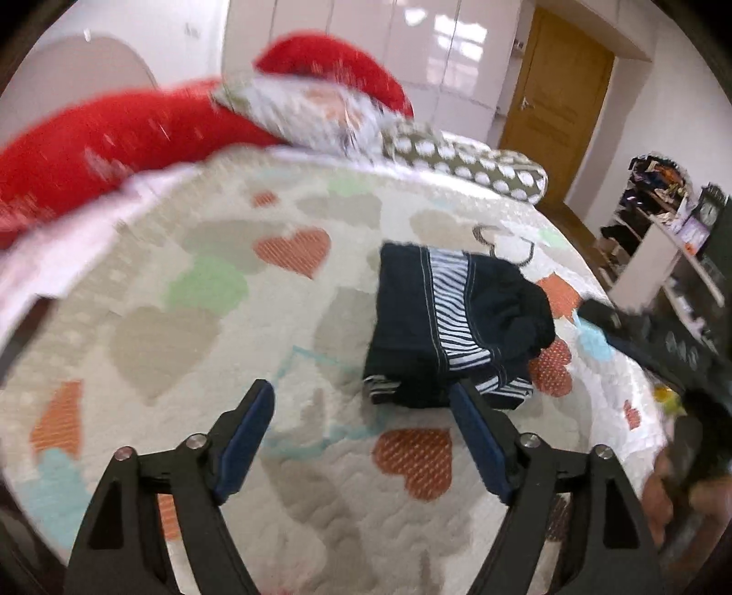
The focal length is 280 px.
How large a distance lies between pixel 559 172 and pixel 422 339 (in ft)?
10.009

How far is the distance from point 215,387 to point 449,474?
0.586 feet

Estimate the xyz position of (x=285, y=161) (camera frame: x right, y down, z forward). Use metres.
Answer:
(-0.160, -0.300, 0.507)

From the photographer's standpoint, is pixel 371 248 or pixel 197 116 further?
pixel 197 116

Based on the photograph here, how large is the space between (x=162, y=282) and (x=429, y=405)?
0.283 meters

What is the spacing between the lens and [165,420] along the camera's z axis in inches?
6.03

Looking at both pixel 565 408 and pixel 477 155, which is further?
pixel 477 155

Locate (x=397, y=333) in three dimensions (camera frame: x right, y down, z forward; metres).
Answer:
(0.023, 0.018, 0.187)

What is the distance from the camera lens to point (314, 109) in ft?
1.593

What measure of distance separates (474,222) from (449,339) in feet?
1.001

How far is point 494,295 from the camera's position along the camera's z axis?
217 millimetres

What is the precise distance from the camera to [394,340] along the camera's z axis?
0.185m

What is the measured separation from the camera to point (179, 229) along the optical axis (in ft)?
1.009

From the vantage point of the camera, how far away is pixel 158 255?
0.269 m

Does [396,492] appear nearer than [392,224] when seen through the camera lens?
Yes

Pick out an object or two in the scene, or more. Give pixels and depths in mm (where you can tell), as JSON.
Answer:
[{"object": "shelf", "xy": [659, 256]}, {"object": "pants", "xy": [458, 321], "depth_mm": 200}, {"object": "brown door", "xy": [558, 92]}, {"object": "big bed", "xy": [168, 404], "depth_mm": 162}]

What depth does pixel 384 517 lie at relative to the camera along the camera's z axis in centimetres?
13.8

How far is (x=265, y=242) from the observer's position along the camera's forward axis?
30.9 centimetres
